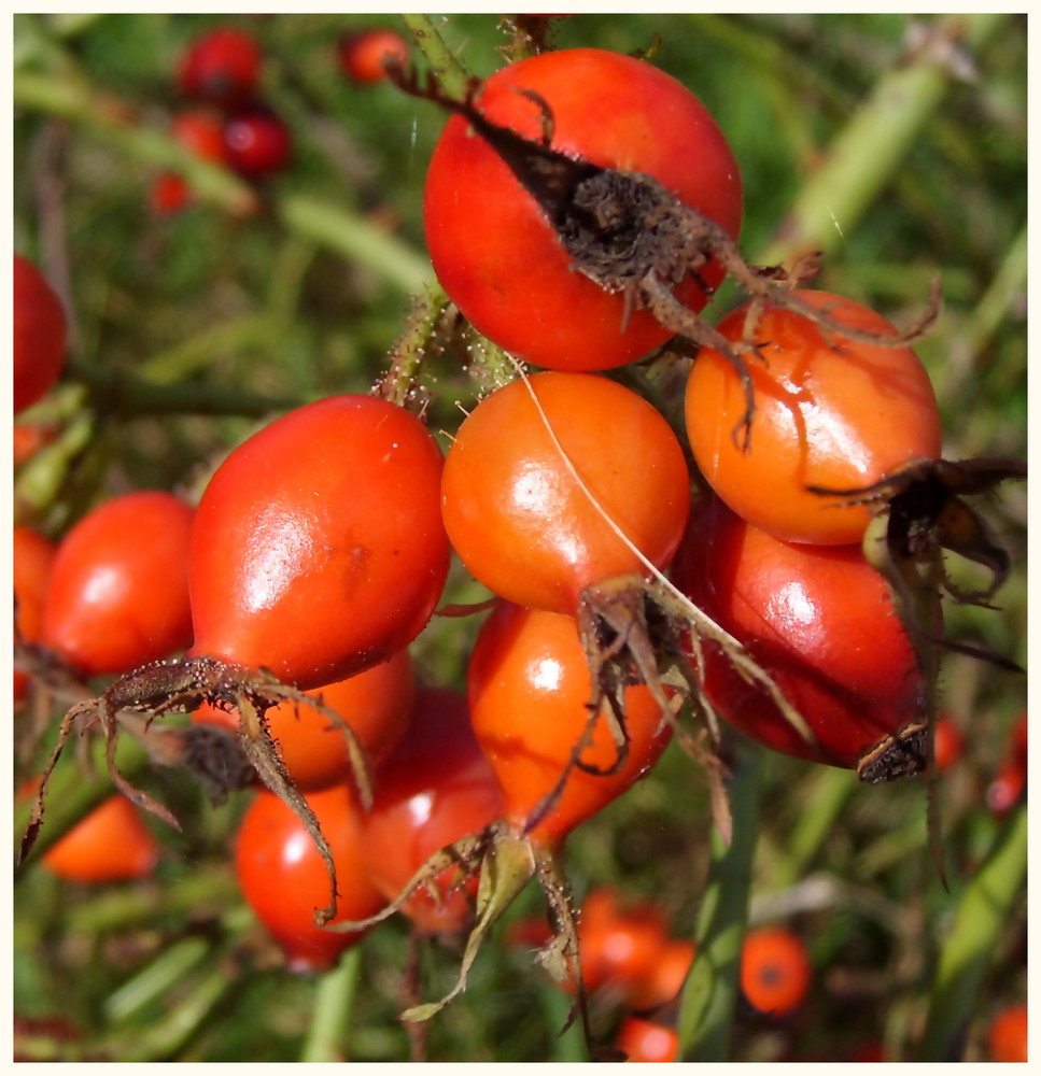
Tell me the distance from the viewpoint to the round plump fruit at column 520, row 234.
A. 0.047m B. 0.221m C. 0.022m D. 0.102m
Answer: D
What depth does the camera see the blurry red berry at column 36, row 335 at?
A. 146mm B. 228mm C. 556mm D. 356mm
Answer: A
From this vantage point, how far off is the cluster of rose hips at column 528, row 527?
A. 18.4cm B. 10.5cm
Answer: B
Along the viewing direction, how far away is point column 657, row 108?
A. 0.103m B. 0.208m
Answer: A
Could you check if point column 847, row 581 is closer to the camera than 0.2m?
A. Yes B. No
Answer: A
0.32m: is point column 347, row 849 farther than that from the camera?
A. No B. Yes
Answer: A
